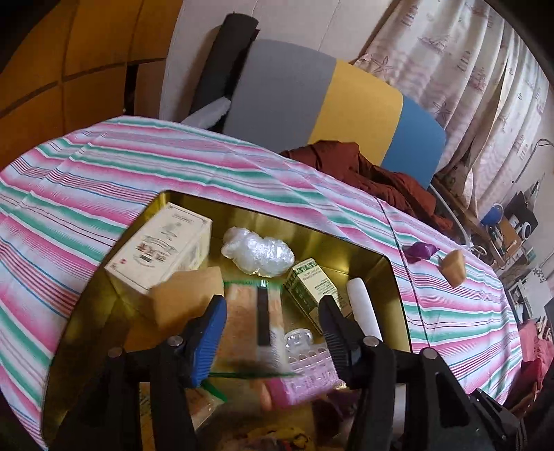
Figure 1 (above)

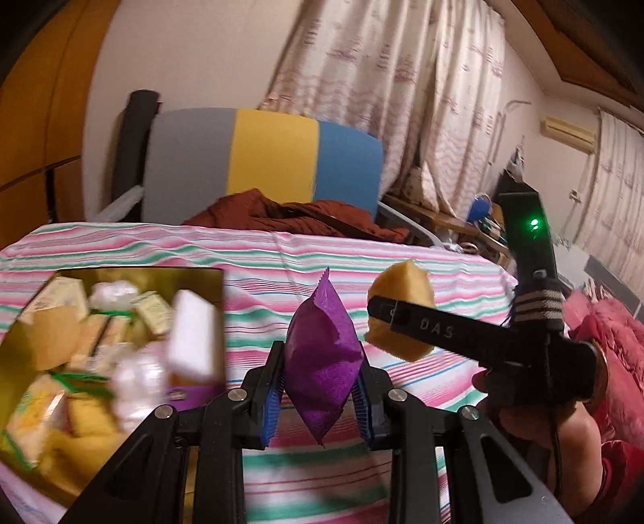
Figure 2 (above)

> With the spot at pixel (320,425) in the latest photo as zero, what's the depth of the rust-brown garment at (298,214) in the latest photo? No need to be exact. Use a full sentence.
The additional distance from the camera to the rust-brown garment at (298,214) in the latest photo, beyond the spot at pixel (320,425) in the latest photo, is 61 centimetres.
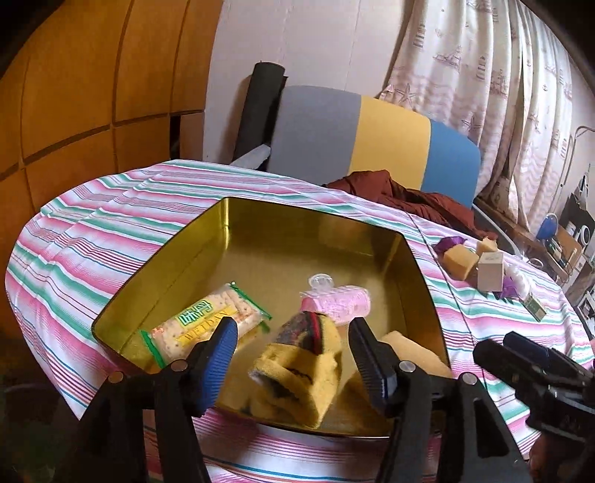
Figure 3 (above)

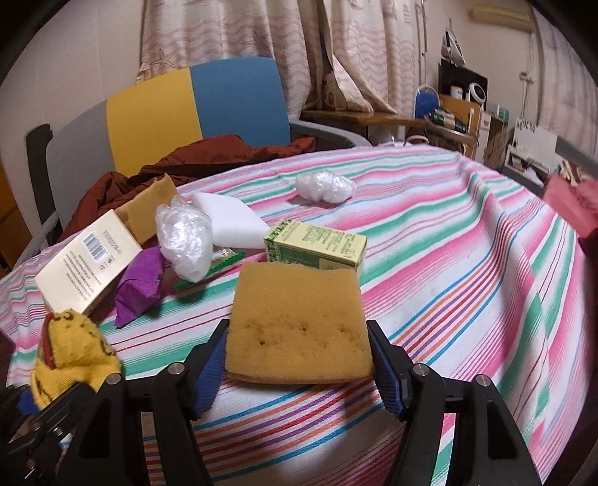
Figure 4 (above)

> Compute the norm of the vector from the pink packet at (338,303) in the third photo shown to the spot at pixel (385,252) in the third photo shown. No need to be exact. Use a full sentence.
Taking depth into account, the pink packet at (338,303) in the third photo shown and the spot at pixel (385,252) in the third photo shown are 16 centimetres apart.
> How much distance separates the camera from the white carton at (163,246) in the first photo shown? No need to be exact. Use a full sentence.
The white carton at (163,246) in the first photo shown sits 15 centimetres from the camera.
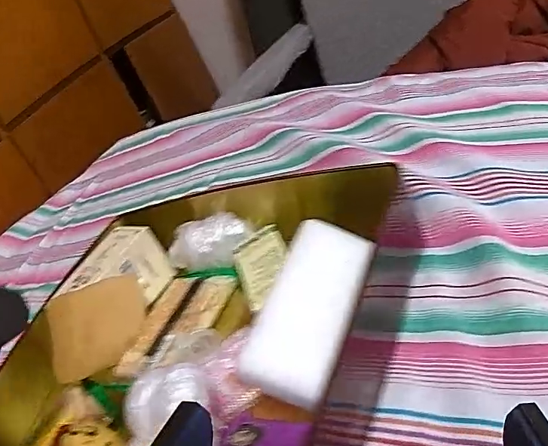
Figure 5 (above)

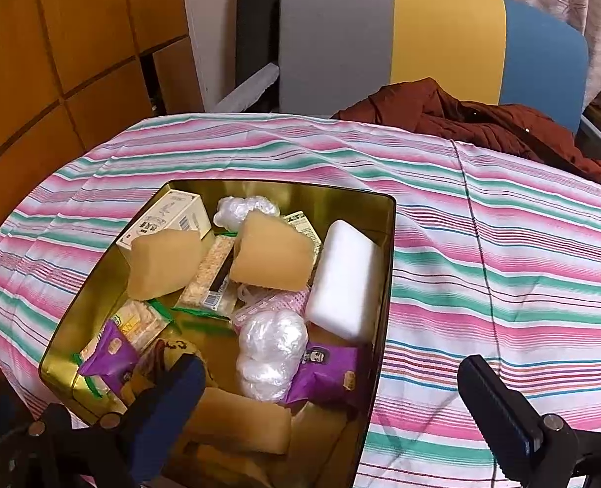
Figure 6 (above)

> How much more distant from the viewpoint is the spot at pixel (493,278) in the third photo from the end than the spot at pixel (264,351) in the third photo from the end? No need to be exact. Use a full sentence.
The depth of the spot at pixel (493,278) in the third photo from the end exceeds that of the spot at pixel (264,351) in the third photo from the end by 5 centimetres.
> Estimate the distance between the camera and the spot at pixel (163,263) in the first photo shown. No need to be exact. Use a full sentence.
The estimated depth of the spot at pixel (163,263) in the first photo shown from the camera is 14 centimetres.
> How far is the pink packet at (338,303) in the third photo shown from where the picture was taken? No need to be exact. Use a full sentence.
From the lens, the pink packet at (338,303) in the third photo shown is about 20 centimetres away.
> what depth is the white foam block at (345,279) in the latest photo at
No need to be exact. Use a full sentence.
The distance between the camera and the white foam block at (345,279) in the latest photo comes out to 23 centimetres.
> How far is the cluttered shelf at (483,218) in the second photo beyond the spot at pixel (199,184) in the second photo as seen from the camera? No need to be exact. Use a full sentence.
The cluttered shelf at (483,218) in the second photo sits deeper in the scene than the spot at pixel (199,184) in the second photo, by 88 centimetres.
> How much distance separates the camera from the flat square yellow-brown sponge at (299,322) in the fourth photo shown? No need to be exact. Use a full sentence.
The distance from the camera to the flat square yellow-brown sponge at (299,322) in the fourth photo shown is 10 centimetres.
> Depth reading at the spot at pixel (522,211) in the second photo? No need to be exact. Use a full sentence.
From the lens, the spot at pixel (522,211) in the second photo is about 11 centimetres away.
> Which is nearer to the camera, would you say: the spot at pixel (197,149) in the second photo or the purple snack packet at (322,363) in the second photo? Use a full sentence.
Between the spot at pixel (197,149) in the second photo and the purple snack packet at (322,363) in the second photo, the one more in the foreground is the purple snack packet at (322,363) in the second photo.
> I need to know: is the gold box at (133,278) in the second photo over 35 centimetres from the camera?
No.
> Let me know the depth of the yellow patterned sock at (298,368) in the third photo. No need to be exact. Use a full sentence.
The camera sees the yellow patterned sock at (298,368) in the third photo at a depth of 13 centimetres.
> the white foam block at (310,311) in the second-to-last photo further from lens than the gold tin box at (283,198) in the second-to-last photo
No.
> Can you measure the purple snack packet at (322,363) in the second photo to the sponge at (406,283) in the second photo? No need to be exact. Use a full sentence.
In the real scene, the purple snack packet at (322,363) in the second photo and the sponge at (406,283) in the second photo are separated by 15 centimetres, point to point.
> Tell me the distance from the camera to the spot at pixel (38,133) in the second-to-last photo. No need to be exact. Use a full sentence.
The spot at pixel (38,133) in the second-to-last photo has a depth from the camera of 93 centimetres.
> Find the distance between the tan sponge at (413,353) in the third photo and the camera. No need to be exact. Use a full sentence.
The z-distance from the camera to the tan sponge at (413,353) in the third photo is 12 centimetres.
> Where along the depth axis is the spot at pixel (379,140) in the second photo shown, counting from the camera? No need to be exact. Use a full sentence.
The camera sees the spot at pixel (379,140) in the second photo shown at a depth of 115 centimetres.
